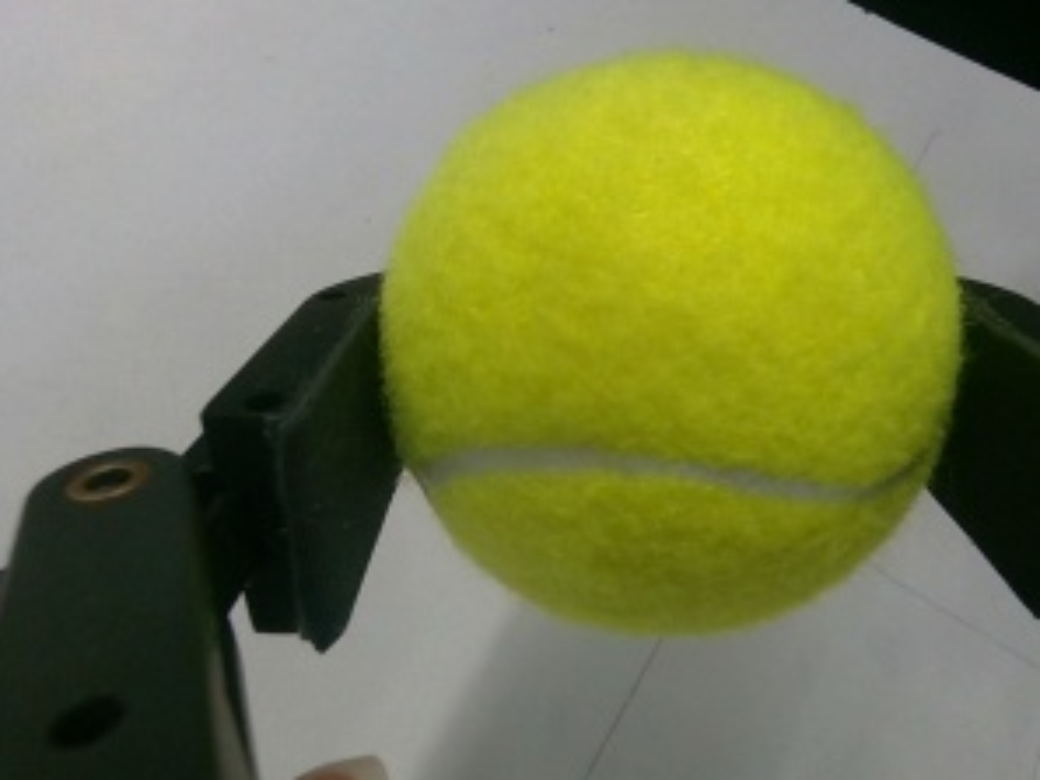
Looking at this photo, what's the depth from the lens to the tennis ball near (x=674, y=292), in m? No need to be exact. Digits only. 0.07
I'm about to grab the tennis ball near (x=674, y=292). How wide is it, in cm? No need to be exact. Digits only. 7
